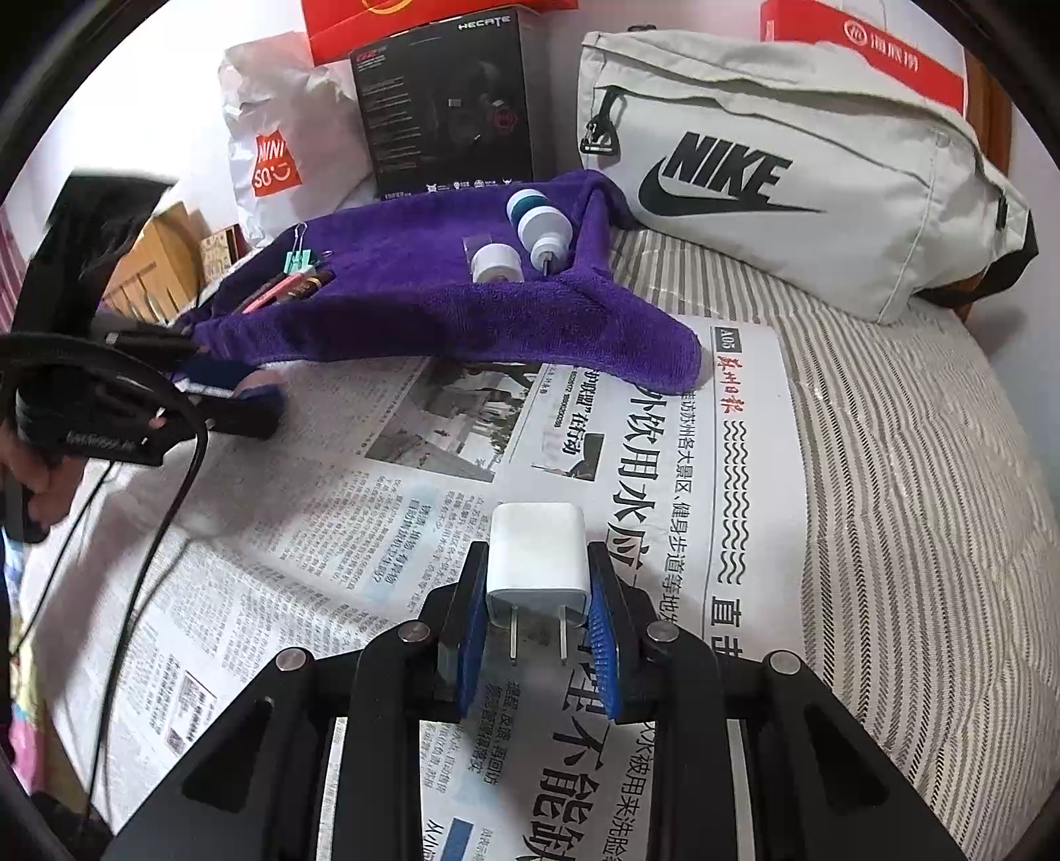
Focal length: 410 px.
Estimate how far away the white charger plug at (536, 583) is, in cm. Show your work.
Physical size ≈ 2.6 cm
Endpoints: (486, 583), (589, 583)
Size in the image = 589 - 486 = 103 px
Depth = focal length * physical size / size in the image = 410 * 2.6 / 103 = 10.3 cm
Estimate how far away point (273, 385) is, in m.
0.18
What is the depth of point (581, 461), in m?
0.15
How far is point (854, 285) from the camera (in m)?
0.20
